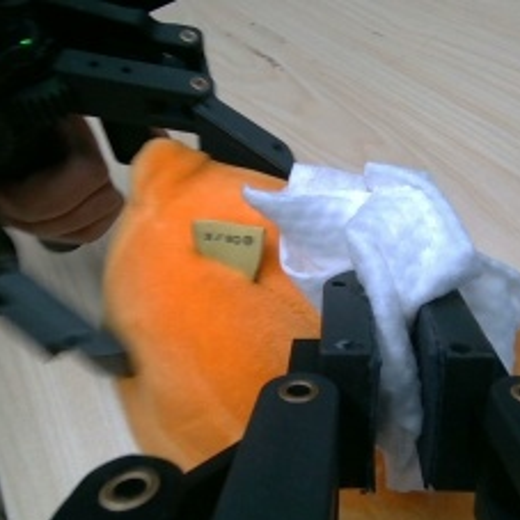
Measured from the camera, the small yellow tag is 117 mm away.
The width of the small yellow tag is 10 mm.
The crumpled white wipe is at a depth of 95 mm.
